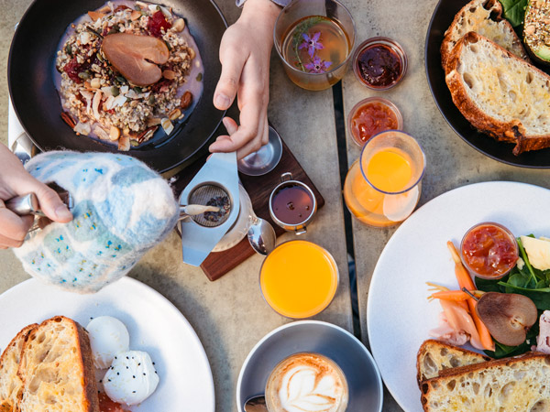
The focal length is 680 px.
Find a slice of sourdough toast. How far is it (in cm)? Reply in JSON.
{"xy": [443, 359], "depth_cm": 74.6}
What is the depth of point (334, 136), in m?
0.817
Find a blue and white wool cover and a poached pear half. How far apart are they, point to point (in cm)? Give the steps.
Blue and white wool cover: at (98, 219), depth ≈ 55.9 cm
Poached pear half: at (507, 316), depth ≈ 72.6 cm
Difference in the image plane ≈ 40.8 cm
Depth difference = 72.6 - 55.9 = 16.7 cm
Distance = sqrt(difference in the image plane^2 + depth difference^2) = sqrt(40.8^2 + 16.7^2) = 44.1 cm
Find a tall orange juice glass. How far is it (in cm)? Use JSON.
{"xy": [385, 179], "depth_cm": 75.8}
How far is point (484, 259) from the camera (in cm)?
75.4
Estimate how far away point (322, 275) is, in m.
0.790
